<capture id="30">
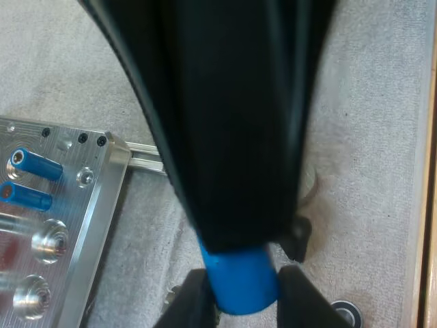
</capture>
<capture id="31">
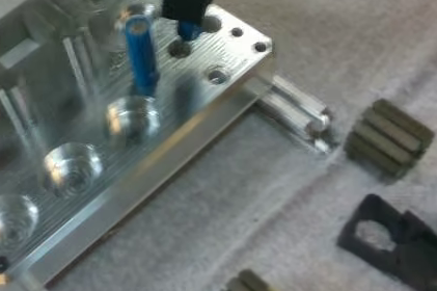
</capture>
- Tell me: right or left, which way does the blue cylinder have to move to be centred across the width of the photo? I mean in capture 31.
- right
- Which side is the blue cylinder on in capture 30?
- left
